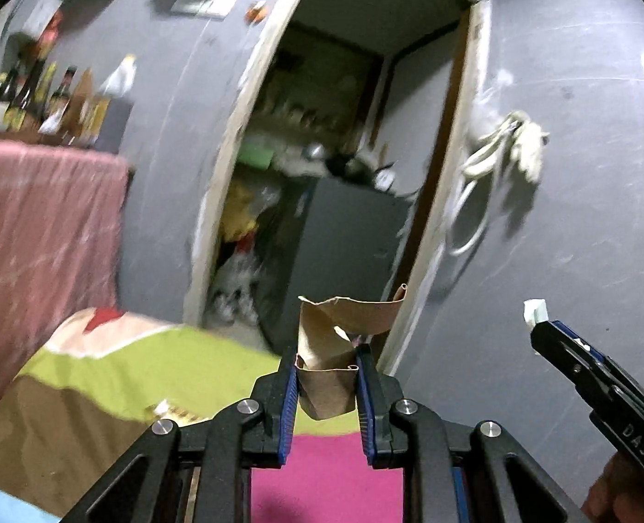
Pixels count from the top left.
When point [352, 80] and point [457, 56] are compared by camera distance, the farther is point [352, 80].
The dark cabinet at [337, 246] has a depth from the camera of 1.20 m.
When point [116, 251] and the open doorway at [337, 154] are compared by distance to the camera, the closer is point [116, 251].
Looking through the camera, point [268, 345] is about 1.32 m away.
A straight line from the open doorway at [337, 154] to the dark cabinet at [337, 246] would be 0.50 m long.
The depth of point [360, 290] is 1.30 m.
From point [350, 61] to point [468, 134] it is 1.52 m.
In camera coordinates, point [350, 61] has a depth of 1.80 m.
